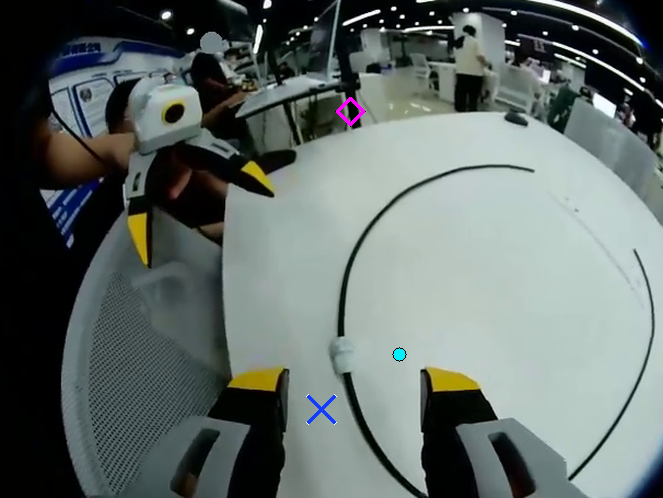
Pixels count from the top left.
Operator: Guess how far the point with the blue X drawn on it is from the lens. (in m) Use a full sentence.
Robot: The distance between the camera and the point with the blue X drawn on it comes out to 0.168 m.
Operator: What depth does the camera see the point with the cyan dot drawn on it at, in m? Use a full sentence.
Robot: From where the picture was taken, the point with the cyan dot drawn on it is about 0.189 m away.
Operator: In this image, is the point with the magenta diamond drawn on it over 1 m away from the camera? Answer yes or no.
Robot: No
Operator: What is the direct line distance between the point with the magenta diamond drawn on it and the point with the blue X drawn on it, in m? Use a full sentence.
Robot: The direct distance between the point with the magenta diamond drawn on it and the point with the blue X drawn on it works out to 0.765 m.
